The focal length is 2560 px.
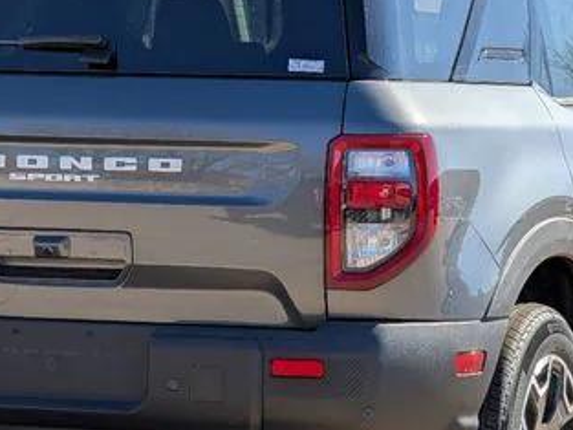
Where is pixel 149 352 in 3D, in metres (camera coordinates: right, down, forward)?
(-0.32, 0.32, 5.93)

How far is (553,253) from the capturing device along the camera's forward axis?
6.43 meters

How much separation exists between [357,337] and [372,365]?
71 millimetres

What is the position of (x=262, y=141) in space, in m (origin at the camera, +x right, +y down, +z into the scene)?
(-0.05, -0.17, 5.88)

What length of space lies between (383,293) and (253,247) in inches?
12.5

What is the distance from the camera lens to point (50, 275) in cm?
607

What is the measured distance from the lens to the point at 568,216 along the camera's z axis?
6.53 metres

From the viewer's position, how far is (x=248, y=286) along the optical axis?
5.90 m

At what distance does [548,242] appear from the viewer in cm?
640

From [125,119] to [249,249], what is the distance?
1.42 feet

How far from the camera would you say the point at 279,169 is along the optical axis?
5880 mm

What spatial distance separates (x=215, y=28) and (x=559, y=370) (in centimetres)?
130

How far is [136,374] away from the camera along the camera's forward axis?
5956mm

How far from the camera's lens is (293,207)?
19.2 ft

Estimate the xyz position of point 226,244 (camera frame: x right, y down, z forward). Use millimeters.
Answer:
(-139, 67, 5900)

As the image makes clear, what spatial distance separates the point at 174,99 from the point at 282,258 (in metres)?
0.46

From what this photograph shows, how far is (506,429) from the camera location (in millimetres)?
6183

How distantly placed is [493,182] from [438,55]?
1.10 ft
